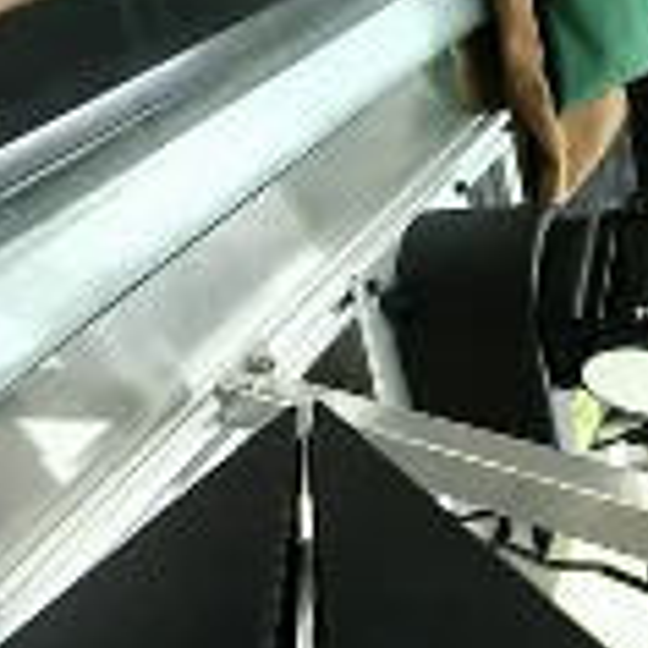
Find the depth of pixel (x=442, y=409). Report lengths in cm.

Pixel (x=442, y=409) sits about 64 cm away.

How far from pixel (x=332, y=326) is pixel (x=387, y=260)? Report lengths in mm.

Close to 65 mm.

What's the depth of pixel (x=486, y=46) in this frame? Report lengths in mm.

I'd estimate 814 mm.

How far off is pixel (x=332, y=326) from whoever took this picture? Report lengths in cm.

58 cm.

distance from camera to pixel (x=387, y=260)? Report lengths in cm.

63 cm.

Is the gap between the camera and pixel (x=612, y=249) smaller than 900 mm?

Yes.

